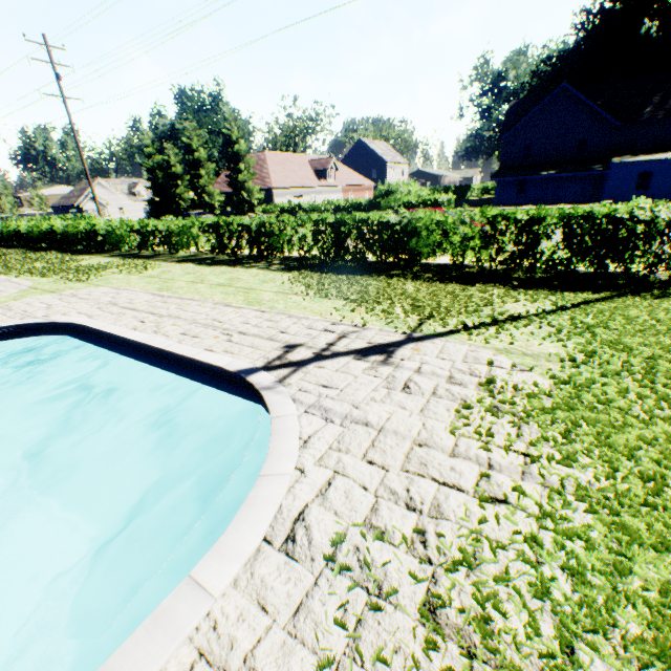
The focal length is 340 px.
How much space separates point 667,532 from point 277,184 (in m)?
41.4

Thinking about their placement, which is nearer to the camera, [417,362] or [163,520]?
[417,362]

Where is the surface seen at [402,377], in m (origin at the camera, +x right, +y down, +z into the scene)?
(0.96, 0.62, 4.86)

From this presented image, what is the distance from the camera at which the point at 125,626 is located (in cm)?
473

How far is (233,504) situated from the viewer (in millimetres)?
6648

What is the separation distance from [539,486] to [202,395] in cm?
538

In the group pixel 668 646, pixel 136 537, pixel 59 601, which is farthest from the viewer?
pixel 136 537

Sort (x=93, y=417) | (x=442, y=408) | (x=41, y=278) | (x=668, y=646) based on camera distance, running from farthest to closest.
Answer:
(x=41, y=278), (x=93, y=417), (x=442, y=408), (x=668, y=646)

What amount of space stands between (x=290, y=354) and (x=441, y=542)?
382 centimetres

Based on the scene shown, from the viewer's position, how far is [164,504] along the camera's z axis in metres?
6.70

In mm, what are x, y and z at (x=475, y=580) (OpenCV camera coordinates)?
(944, 1652, 2264)

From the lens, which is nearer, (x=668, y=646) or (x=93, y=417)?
(x=668, y=646)

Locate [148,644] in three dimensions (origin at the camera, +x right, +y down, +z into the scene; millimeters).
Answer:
(-1153, 1902, 2066)

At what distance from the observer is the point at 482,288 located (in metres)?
8.66

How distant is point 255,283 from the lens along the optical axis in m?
10.8

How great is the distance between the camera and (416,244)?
35.2 ft

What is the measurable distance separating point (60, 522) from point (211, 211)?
131 feet

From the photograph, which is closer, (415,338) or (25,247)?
(415,338)

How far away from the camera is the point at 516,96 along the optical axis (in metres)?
65.8

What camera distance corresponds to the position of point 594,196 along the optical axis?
1398 inches

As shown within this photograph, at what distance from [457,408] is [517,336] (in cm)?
274

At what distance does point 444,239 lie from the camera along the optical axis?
11055mm

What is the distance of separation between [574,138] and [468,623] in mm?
46130
